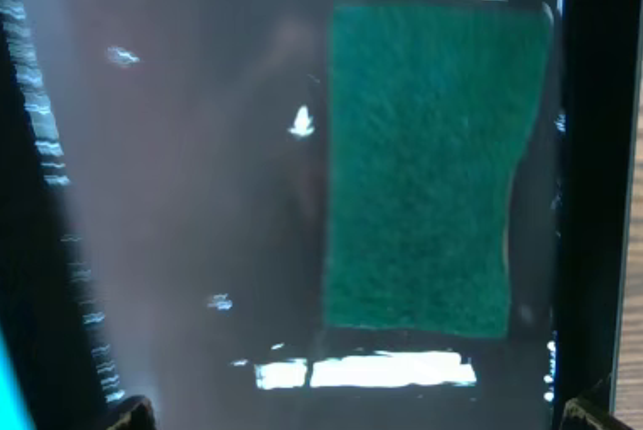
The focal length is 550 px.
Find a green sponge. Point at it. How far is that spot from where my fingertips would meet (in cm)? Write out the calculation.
Where the fingertips would meet: at (354, 428), depth ~ 9.5 cm
Green sponge: at (436, 68), depth ~ 16.5 cm
Forward = object depth - fingertip depth = 16.5 - 9.5 = 7.0 cm
Right of the fingertips ~ 2.5 cm
Down from the fingertips ~ -8.3 cm
Total distance = sqrt(forward**2 + right**2 + down**2) = sqrt(7.0**2 + 2.5**2 + (-8.3)**2) = 11.1 cm
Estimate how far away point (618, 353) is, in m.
0.19
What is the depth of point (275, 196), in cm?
18.6
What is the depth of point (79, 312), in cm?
20.5
